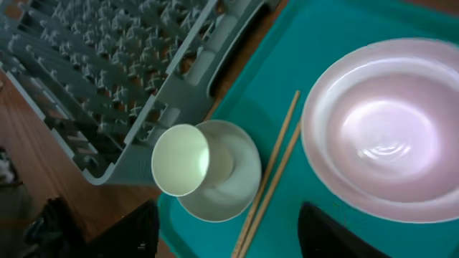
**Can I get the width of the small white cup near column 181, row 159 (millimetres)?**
approx. 84 mm

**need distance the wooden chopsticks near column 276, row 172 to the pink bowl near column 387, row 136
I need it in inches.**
approx. 5.0 in

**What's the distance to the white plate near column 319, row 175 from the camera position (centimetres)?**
approx. 25.0 cm

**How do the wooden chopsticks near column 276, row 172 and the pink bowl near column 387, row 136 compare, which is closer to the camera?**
the pink bowl

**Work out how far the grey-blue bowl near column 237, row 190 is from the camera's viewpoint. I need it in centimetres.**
approx. 30.5 cm

